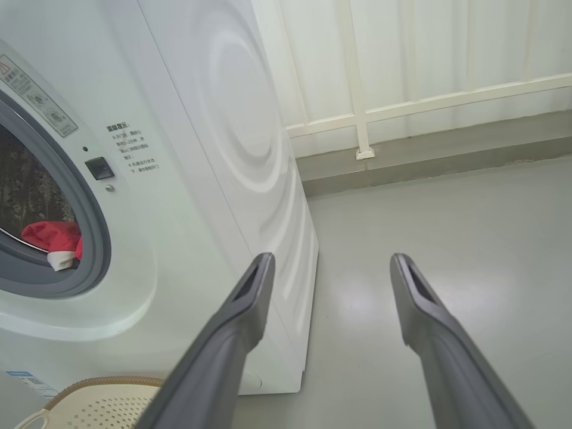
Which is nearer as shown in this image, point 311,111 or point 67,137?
point 67,137

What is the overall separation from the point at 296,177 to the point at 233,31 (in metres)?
0.334

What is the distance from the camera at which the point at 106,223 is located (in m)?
0.377

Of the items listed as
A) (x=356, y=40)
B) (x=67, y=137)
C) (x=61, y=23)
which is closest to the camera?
(x=61, y=23)

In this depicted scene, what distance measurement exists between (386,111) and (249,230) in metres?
0.844

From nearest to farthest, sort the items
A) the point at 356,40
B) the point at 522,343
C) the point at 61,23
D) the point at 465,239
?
1. the point at 61,23
2. the point at 522,343
3. the point at 465,239
4. the point at 356,40

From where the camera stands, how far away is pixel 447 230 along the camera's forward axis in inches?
30.24

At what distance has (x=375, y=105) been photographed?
1100 millimetres

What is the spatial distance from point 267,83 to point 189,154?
14.02 inches

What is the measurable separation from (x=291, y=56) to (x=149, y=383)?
1.007 metres

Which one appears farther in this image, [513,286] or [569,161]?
[569,161]

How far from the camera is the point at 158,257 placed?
0.366 metres

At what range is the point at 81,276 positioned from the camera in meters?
0.436

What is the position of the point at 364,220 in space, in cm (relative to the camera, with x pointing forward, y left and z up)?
(93.1, -25.9, -2.0)

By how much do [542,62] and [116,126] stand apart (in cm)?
129.6

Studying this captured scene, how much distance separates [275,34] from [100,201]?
911mm

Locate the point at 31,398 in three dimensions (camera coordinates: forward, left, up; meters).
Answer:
(0.750, 0.612, -0.445)

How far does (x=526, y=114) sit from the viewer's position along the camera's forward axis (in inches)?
40.79

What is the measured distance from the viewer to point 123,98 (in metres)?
0.263

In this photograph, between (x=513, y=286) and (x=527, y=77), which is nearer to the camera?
(x=513, y=286)

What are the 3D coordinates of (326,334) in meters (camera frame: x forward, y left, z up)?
(0.631, -0.089, -0.261)

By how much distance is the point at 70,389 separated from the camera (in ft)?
1.753

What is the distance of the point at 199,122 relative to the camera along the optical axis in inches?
13.12
